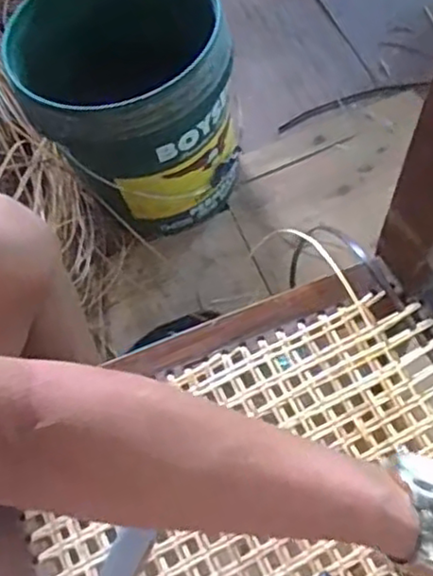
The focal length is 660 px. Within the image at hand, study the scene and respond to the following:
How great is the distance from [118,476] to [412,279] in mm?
295

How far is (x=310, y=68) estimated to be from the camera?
1.184 meters

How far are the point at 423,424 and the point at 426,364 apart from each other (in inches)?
1.74

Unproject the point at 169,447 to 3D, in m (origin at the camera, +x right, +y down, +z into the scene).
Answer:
(-0.023, 0.079, 0.349)

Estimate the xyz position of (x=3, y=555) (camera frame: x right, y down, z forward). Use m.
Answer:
(-0.155, 0.193, 0.515)

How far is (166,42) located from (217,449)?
76.3cm

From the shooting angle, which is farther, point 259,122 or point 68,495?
point 259,122

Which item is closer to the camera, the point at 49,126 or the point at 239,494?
the point at 239,494

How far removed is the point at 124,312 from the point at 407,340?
1.872 feet

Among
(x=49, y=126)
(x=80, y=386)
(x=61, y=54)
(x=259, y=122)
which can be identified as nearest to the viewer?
(x=80, y=386)

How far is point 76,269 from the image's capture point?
99.2 centimetres

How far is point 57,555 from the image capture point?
47.4 centimetres

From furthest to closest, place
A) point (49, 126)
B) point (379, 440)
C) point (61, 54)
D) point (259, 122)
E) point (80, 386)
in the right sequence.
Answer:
point (259, 122) > point (61, 54) > point (49, 126) > point (379, 440) > point (80, 386)

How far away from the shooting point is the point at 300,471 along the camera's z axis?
14.21 inches

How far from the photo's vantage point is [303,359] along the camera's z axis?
51.4 cm

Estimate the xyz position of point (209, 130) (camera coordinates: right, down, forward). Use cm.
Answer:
(-1.0, -21.7, 89.5)

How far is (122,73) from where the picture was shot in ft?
3.193

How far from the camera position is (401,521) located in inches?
14.38

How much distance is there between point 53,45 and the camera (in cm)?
93.8

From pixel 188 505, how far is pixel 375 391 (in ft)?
0.635

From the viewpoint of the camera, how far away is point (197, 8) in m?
0.942

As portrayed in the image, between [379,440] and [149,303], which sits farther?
[149,303]

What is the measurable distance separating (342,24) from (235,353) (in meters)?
0.928
